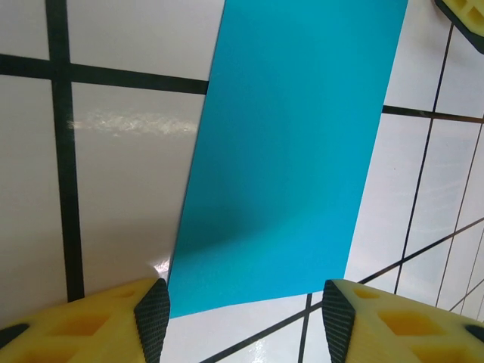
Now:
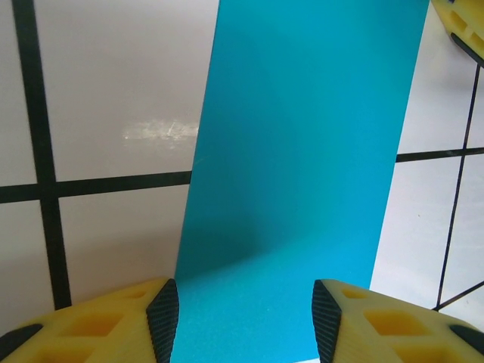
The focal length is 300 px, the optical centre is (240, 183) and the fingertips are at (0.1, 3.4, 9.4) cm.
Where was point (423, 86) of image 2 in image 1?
[407, 41]
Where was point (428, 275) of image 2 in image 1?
[397, 227]
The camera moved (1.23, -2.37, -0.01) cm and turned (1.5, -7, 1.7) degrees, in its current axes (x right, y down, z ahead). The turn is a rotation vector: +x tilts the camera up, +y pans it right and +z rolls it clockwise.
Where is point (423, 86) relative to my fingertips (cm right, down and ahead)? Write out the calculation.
Same point in image 1: (407, 41)
Lens distortion: small
Corrected for the turn = (407, 41) rotated by (-1.5, 7, -1.7) degrees = (452, 34)
Parallax in y = 34 − 86 = -52 px
Pixels from centre = 34 − 183 = -149 px
Depth = (focal length × move down − pixels from centre × move ahead) ÷ parallax = (300 × (-2.37) − (-149) × (-0.01)) ÷ (-52) = (-711 − 1.49) ÷ (-52) = -712.49 ÷ (-52) = 13.7 cm
Right of the camera = (x − centre x) × depth ÷ focal length = (423 − 240) × 13.7 ÷ 300 = 8.4 cm
Down from the camera = (y − centre y) × depth ÷ focal length = (86 − 183) × 13.7 ÷ 300 = -4.4 cm
Offset = (right, down, depth) − fingertips = (8.4, -4.4, 13.7) − (0.1, 3.4, 9.4) = (8.3, -7.8, 4.3) cm
Would closing now pinch that exact spot? no
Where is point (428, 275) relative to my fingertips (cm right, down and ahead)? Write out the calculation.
Same point in image 1: (397, 227)
Lens distortion: small
Corrected for the turn = (397, 227) rotated by (-1.5, 7, -1.7) degrees = (449, 233)
Parallax in y = 233 − 275 = -42 px
Pixels from centre = 233 − 183 = 50 px
Depth = (focal length × move down − pixels from centre × move ahead) ÷ parallax = (300 × (-2.37) − 50 × (-0.01)) ÷ (-42) = (-711 − (-0.5)) ÷ (-42) = -710.5 ÷ (-42) = 16.9 cm
Right of the camera ≈ 10.7 cm
Down from the camera ≈ 5.3 cm
Offset = (right, down, depth) − fingertips = (10.7, 5.3, 16.9) − (0.1, 3.4, 9.4) = (10.6, 1.9, 7.5) cm
Would closing now pinch that exact spot? no
